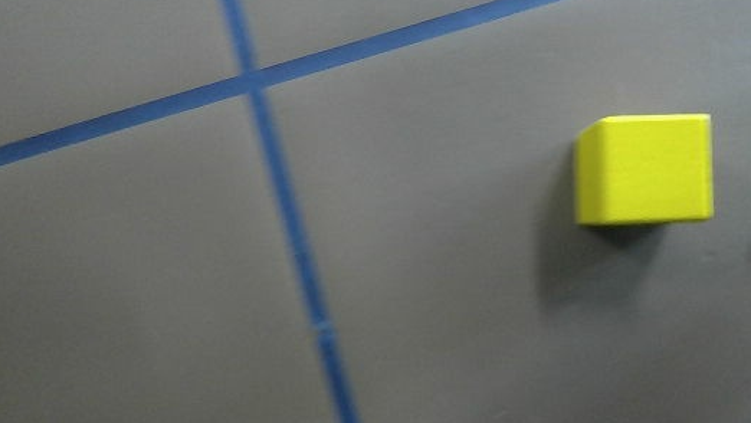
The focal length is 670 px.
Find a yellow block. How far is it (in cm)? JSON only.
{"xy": [645, 170], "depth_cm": 30.7}
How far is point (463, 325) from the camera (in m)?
0.349
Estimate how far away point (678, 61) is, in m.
0.361
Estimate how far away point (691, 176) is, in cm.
30.8
